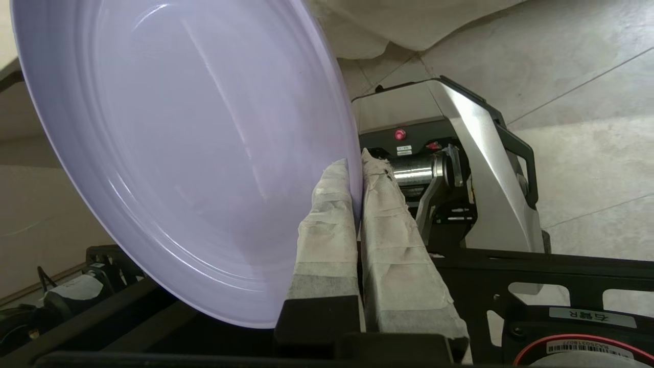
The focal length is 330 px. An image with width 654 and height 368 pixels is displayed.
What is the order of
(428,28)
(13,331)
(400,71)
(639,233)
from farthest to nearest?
(400,71)
(639,233)
(428,28)
(13,331)

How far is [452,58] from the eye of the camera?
0.983 metres

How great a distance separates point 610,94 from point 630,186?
23.4 cm

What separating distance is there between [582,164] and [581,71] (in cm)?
24.3

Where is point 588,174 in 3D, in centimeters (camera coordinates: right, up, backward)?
(70.0, 2.8, -87.3)

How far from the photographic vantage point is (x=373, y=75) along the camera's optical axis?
44.30 inches

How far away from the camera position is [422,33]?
0.708 meters

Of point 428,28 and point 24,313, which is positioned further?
point 428,28

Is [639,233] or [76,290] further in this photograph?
[639,233]

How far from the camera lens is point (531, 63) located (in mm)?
883

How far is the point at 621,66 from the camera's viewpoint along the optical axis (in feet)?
2.517

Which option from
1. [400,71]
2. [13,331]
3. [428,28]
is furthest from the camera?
[400,71]

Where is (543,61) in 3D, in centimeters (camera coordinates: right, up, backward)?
(57.2, 33.0, -86.6)

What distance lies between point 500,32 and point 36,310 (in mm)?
1183

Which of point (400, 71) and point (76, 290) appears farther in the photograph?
point (400, 71)

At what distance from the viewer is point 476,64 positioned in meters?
0.956

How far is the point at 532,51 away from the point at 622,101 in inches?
9.57

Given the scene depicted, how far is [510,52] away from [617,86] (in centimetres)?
26.1

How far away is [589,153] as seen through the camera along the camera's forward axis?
2.823ft

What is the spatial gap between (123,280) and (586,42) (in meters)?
1.137

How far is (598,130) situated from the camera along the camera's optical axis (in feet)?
2.734

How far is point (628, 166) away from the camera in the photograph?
0.804 m

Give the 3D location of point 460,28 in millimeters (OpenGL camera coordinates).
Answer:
(380, 454, -942)
